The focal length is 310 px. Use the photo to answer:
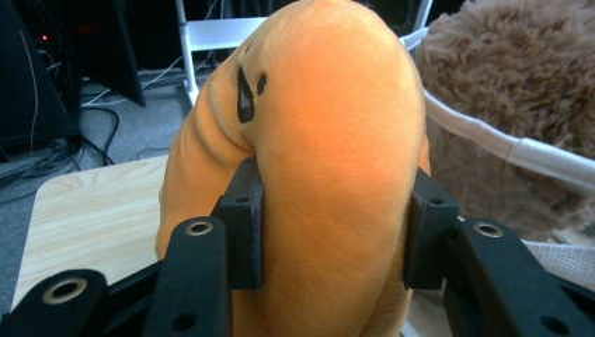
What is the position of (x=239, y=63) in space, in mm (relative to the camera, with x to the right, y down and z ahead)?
(-20, -35, 102)

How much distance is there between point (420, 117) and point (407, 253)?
0.121 feet

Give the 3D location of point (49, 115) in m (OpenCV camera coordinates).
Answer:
(-0.965, -0.207, 1.176)

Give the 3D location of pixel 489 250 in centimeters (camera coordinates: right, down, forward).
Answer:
(4.1, 1.7, 6.4)

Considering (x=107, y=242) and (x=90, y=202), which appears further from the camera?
(x=90, y=202)

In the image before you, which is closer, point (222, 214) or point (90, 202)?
point (222, 214)

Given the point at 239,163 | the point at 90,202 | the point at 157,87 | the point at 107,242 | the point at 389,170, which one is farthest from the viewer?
the point at 157,87

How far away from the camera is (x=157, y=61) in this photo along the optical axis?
1863 mm

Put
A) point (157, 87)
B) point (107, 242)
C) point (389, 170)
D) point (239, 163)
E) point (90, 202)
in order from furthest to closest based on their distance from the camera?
point (157, 87) > point (90, 202) > point (107, 242) > point (239, 163) > point (389, 170)

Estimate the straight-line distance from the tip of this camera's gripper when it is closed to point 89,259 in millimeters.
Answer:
286

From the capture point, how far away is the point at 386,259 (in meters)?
0.079

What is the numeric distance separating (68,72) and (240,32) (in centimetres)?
86.8

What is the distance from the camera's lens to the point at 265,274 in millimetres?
84

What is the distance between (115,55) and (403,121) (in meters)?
1.576

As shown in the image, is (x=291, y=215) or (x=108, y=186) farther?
(x=108, y=186)

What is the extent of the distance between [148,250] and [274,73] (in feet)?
0.934

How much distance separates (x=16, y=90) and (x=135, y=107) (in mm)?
616

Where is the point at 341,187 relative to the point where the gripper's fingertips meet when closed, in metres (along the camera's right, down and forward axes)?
(0.001, -0.003, -0.039)

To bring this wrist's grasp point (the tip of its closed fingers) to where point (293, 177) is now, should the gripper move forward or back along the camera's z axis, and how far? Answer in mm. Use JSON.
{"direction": "back", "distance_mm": 36}

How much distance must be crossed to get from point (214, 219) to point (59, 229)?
0.333 m

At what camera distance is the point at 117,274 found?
28.1 centimetres

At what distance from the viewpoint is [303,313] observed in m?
0.080

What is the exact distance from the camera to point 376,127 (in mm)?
76

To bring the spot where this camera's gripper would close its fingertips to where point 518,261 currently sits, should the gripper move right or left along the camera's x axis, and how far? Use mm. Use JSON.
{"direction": "right", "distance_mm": 35}

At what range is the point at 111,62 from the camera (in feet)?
4.548

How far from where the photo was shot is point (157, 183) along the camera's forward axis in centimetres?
37.5

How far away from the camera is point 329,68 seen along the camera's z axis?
77 millimetres
